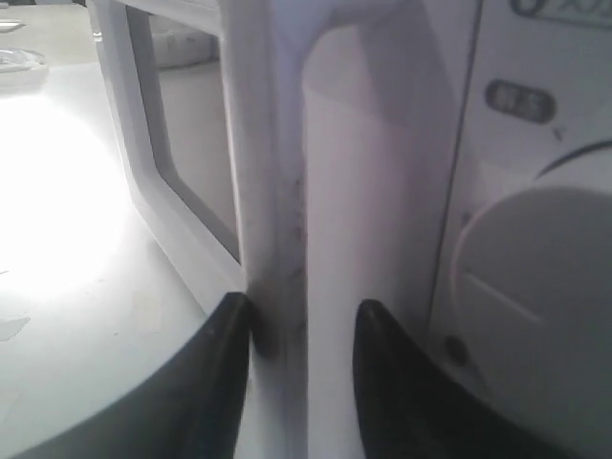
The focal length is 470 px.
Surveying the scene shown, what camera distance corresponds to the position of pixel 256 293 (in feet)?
0.391

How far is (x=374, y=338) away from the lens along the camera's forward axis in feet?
0.308

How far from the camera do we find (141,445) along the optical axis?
0.059 m

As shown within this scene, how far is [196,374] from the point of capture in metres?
0.077

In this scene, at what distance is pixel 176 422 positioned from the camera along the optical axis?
66 millimetres

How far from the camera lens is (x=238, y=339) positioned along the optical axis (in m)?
0.093

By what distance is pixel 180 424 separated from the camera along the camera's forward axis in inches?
2.57

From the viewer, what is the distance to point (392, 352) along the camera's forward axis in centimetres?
8.7

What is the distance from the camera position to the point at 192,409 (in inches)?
2.75
